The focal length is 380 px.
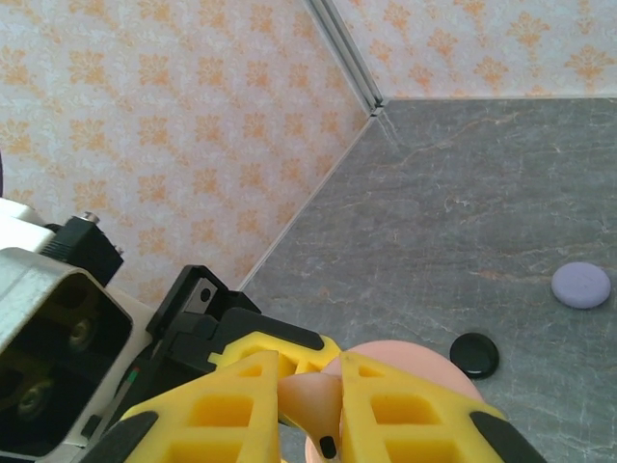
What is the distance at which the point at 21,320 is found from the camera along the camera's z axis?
8.3cm

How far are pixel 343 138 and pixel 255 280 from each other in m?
0.393

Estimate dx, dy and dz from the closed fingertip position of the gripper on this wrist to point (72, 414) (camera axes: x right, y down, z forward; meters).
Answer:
(-0.065, 0.015, 0.007)

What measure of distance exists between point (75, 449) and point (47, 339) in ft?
0.222

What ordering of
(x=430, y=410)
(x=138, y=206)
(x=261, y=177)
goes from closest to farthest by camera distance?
(x=430, y=410), (x=138, y=206), (x=261, y=177)

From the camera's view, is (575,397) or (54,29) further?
(54,29)

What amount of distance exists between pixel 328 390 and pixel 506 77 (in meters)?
0.682

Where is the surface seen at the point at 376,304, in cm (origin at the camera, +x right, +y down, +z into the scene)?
(8.8, 10.5, 51.9)

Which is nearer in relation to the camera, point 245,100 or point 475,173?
point 475,173

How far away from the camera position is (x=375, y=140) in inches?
29.74

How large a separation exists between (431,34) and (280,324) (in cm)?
67.0

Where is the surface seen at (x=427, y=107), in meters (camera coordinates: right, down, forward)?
(0.223, -0.234, 0.727)

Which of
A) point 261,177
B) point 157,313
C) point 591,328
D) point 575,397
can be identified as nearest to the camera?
point 157,313

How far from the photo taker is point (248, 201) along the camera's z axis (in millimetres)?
763

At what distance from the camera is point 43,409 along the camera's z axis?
0.092 metres

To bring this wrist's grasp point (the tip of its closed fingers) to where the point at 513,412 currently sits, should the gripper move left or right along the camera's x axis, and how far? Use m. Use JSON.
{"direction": "right", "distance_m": 0.193}

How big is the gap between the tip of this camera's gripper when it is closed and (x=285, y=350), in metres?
0.039

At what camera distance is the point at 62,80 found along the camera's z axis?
530mm

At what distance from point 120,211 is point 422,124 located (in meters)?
0.556

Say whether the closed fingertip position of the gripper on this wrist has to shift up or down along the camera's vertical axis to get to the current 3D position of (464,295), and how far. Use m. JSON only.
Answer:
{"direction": "down", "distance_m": 0.047}

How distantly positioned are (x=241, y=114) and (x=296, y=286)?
1.113 ft

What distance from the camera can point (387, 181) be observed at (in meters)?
0.660

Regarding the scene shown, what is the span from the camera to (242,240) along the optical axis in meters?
0.775

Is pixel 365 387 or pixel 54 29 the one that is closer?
pixel 365 387

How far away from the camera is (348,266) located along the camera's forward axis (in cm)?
58.8

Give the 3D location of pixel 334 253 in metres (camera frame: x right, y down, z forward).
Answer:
(0.036, 0.041, 0.624)

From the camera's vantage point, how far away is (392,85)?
81.5 cm
